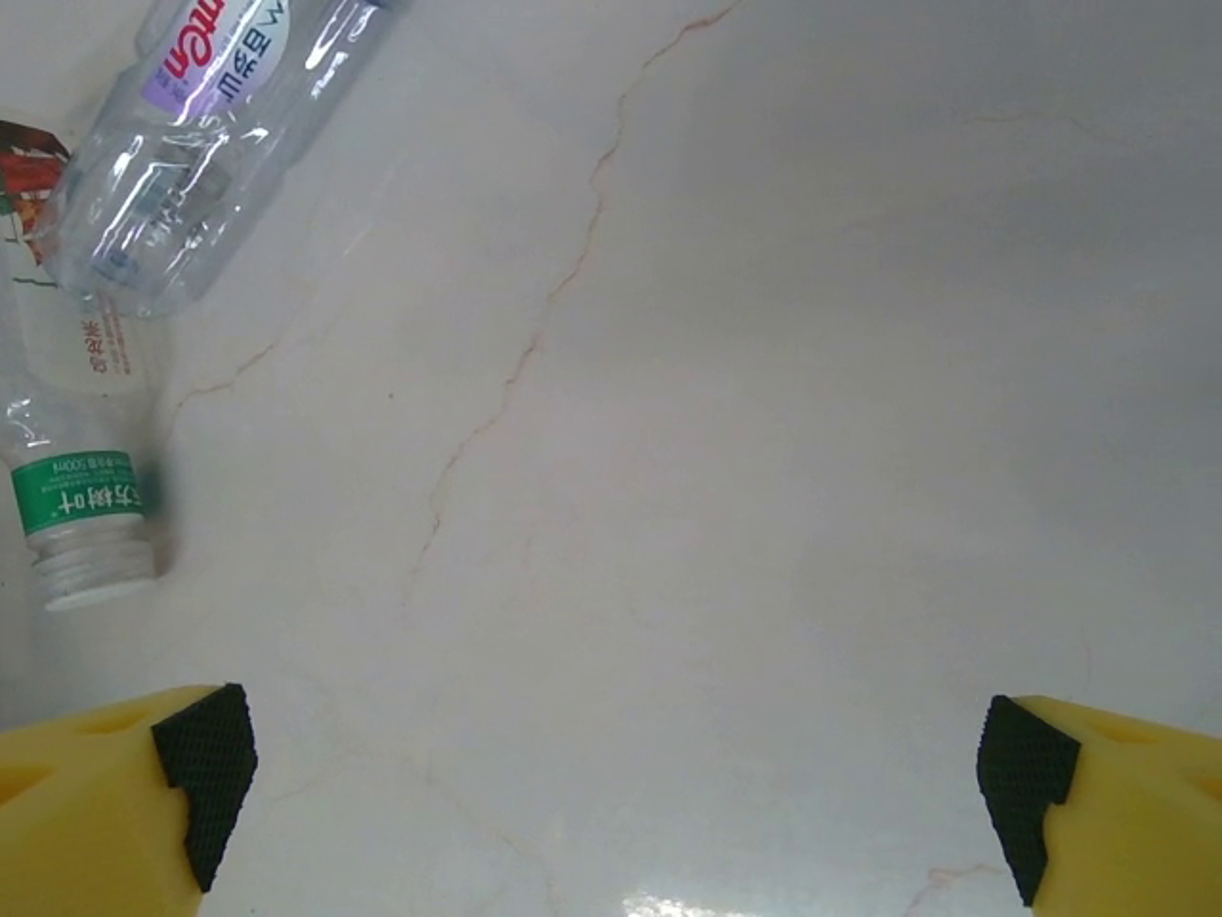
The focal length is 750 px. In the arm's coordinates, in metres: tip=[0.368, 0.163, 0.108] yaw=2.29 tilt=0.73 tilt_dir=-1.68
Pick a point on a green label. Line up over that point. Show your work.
Green label: at (83, 486)
Where the gripper would land: (823, 621)
Gap right in the picture ≈ -0.281 m
Gap up in the picture ≈ 0.030 m
Picture right, in the arm's axes = (cos(yaw), sin(yaw)) = (cos(2.29), sin(2.29)) = (-0.659, 0.752)
Picture up, in the arm's axes = (-sin(yaw), cos(yaw)) = (-0.752, -0.659)
Move = gap right * picture right + gap up * picture up = -0.281 * (-0.659, 0.752) + 0.030 * (-0.752, -0.659) = (0.163, -0.231) m
New position = tip + move = (0.368, 0.163) + (0.163, -0.231) = (0.531, -0.068) m
Distance to move = sqrt(0.163^2 + (-0.231)^2) = 0.283 m
Already lined up (within 0.02 m)? 0.283 >= 0.02, so no
